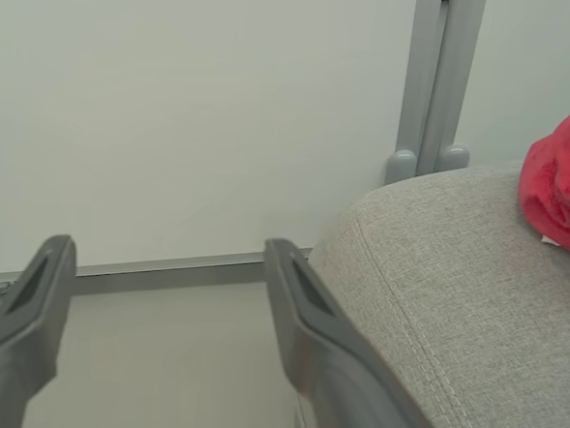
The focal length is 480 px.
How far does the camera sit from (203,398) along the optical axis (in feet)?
2.104

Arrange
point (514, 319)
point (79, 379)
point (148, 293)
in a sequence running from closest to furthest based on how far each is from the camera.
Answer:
point (514, 319) → point (79, 379) → point (148, 293)

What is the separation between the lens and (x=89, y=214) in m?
0.692

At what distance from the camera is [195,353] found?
27.68 inches

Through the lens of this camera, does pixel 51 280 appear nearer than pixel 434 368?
Yes

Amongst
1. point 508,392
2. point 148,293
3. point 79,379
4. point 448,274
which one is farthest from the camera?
point 148,293

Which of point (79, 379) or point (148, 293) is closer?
point (79, 379)

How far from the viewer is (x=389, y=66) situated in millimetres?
670

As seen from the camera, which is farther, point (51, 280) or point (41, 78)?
point (41, 78)

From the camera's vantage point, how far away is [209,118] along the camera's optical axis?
2.141 ft

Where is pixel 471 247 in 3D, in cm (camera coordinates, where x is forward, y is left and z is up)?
(35.7, -12.0, -2.2)

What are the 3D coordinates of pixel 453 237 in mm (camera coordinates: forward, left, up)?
(369, -112, -16)

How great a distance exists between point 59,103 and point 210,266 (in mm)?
410

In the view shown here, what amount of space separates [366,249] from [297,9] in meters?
0.352

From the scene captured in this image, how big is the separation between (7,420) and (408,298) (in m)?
0.299

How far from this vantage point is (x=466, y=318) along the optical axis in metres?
0.312

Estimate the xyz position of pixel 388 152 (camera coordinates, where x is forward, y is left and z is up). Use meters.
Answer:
(0.736, -0.141, 0.087)

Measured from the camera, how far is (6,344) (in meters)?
0.071

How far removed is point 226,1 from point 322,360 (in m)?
0.579

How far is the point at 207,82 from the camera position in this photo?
0.627 meters

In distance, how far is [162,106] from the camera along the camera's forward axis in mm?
629

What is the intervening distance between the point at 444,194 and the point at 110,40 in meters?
0.423

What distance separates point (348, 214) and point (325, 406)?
37.2 centimetres
